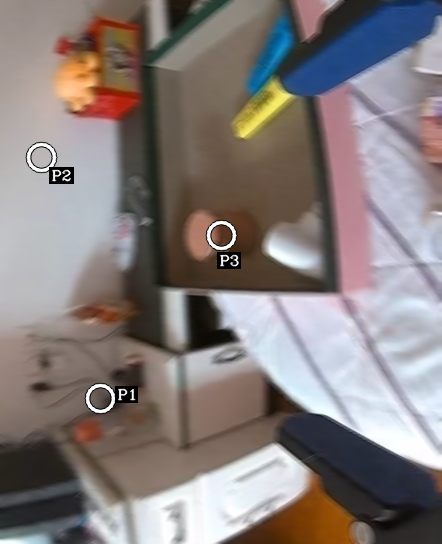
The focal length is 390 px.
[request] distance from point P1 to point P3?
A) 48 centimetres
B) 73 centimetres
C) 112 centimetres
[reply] C)
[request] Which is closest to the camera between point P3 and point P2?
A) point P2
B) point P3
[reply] B)
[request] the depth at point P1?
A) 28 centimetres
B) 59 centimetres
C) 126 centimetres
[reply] C)
